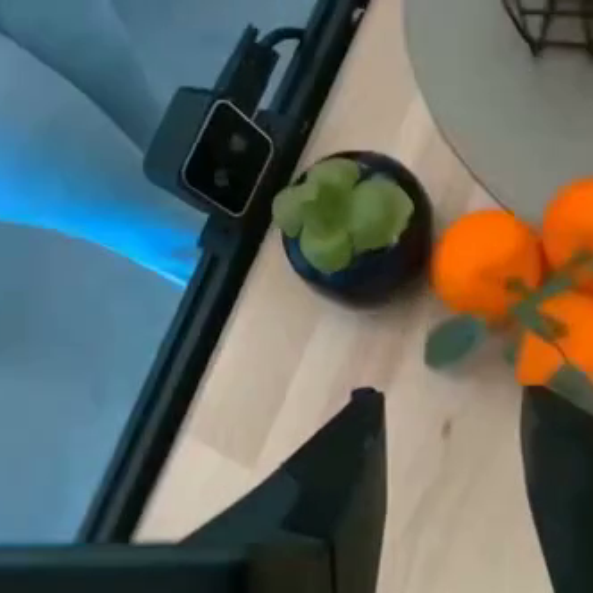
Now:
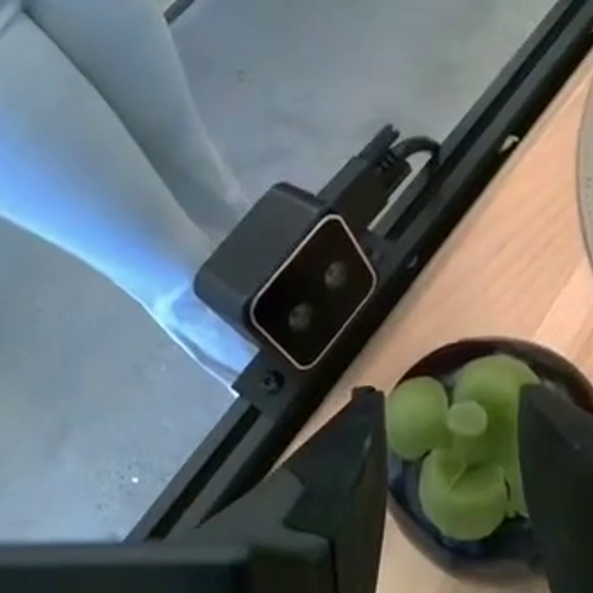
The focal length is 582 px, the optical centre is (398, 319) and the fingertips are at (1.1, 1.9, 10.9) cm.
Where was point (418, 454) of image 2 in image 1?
[297, 230]
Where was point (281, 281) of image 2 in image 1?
[198, 153]
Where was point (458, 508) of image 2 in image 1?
[328, 253]
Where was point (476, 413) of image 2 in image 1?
[312, 187]
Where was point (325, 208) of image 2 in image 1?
[216, 96]
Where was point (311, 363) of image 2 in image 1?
[242, 211]
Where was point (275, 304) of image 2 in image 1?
[200, 171]
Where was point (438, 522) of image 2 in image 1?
[318, 265]
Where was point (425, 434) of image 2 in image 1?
[297, 219]
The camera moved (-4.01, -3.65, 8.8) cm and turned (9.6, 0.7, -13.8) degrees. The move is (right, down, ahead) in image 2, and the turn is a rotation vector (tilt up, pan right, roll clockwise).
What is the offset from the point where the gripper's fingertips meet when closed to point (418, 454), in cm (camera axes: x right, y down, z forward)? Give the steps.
In image 1: (297, 230)
Lens distortion: small
Corrected for the turn = (297, 230) rotated by (-9.6, -0.7, 13.8) degrees = (304, 305)
Shift in y = 305 - 454 = -149 px
Pixels from centre = 305 - 319 = -14 px
Depth = (focal length * move down - pixels from centre * move ahead) / shift = (582 * (-3.65) - (-14) * 8.8) / (-149) = (-2124.3 - (-123.2)) / (-149) = -2001.1 / (-149) = 13.4 cm
Right of the camera = (x - centre x) * depth / focal length = (418 - 398) * 13.4 / 582 = 0.5 cm
Down from the camera = (y - centre y) * depth / focal length = (454 - 319) * 13.4 / 582 = 3.1 cm
From the fingertips = (right, down, depth) - fingertips = (0.5, 3.1, 13.4) - (1.1, 1.9, 10.9) = (-0.6, 1.2, 2.5) cm
Would the fingertips close on that exact spot? no
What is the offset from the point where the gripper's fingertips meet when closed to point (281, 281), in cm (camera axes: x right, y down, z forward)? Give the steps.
In image 1: (198, 153)
Lens distortion: small
Corrected for the turn = (198, 153) rotated by (-9.6, -0.7, 13.8) degrees = (230, 212)
Shift in y = 212 - 281 = -69 px
Pixels from centre = 212 - 319 = -107 px
Depth = (focal length * move down - pixels from centre * move ahead) / shift = (582 * (-3.65) - (-107) * 8.8) / (-69) = (-2124.3 - (-941.6)) / (-69) = -1182.7 / (-69) = 17.1 cm
Right of the camera = (x - centre x) * depth / focal length = (281 - 398) * 17.1 / 582 = -3.4 cm
Down from the camera = (y - centre y) * depth / focal length = (281 - 319) * 17.1 / 582 = -1.1 cm
From the fingertips = (right, down, depth) - fingertips = (-3.4, -1.1, 17.1) - (1.1, 1.9, 10.9) = (-4.5, -3.0, 6.2) cm
Would the fingertips close on that exact spot? no
